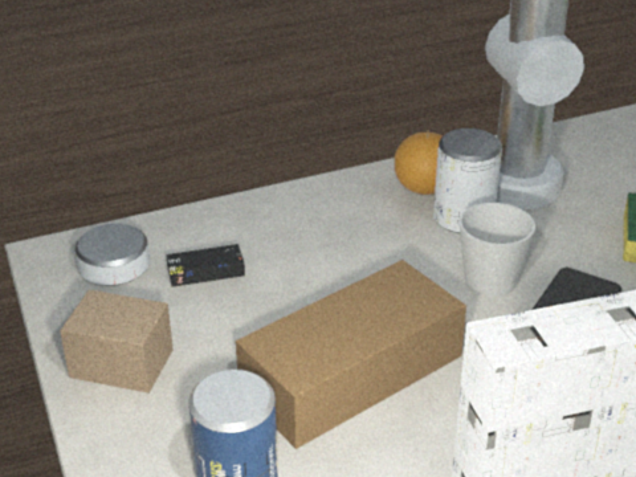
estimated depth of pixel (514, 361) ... 0.79 m
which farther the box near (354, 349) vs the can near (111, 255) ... the can
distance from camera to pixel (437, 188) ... 1.26 m
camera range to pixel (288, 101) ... 2.89 m
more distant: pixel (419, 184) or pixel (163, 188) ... pixel (163, 188)
